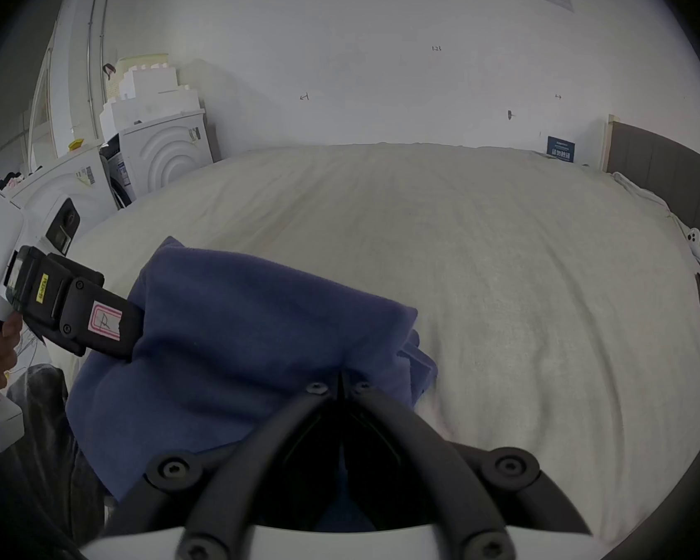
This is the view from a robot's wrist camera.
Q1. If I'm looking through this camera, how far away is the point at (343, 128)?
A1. 98.0 cm.

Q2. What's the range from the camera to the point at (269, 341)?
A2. 11.9 cm.

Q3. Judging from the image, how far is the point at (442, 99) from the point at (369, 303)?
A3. 111.1 cm.

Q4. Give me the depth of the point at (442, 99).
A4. 78.3 cm.

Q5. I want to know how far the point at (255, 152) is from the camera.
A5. 100.2 cm.

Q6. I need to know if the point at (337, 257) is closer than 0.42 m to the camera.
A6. Yes.

